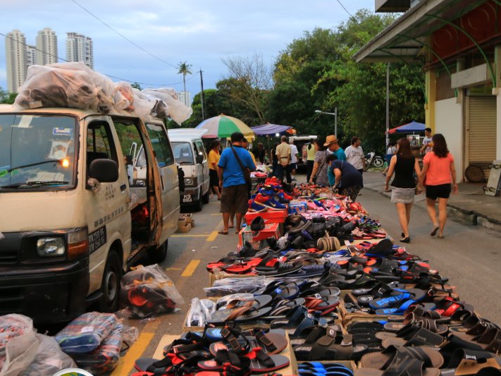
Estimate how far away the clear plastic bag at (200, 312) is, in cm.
394.3
